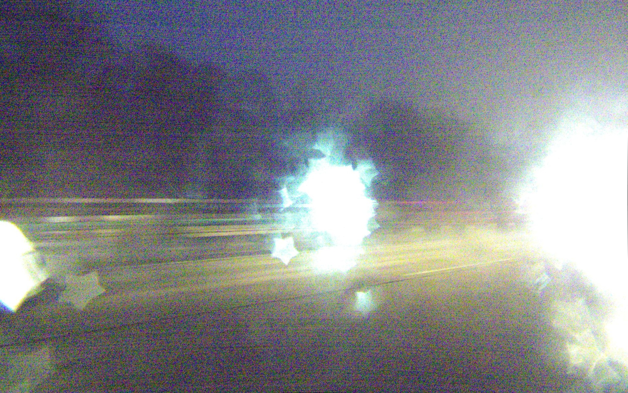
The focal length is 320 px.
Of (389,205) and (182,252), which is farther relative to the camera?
(389,205)

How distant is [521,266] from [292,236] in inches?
263

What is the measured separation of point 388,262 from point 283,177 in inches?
1115

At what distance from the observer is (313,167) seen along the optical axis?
4411 cm

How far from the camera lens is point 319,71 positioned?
3.70 ft

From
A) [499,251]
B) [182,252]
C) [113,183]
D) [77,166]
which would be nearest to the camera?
[182,252]

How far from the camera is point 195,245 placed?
9.34 m

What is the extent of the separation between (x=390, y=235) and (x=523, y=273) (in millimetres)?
6531

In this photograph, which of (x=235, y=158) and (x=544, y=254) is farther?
(x=235, y=158)

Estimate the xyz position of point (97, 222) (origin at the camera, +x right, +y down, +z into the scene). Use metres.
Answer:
(-5.50, 0.57, 8.09)

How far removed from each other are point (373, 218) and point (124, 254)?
8.47 m

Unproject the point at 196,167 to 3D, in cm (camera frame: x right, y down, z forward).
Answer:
(-962, -238, 2578)

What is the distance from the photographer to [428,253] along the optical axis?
8.89 m

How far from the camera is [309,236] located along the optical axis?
1144cm

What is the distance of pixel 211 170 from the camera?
1235 inches

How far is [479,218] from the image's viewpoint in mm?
16505

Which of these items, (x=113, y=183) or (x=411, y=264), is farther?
(x=113, y=183)

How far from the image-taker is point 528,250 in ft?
31.5

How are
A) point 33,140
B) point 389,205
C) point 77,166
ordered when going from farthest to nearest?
1. point 33,140
2. point 77,166
3. point 389,205

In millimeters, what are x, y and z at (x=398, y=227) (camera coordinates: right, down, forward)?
(3676, 1238, 14413)

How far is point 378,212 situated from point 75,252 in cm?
1001

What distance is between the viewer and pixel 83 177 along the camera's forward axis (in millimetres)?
27098

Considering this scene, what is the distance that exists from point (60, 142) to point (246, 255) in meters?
31.8
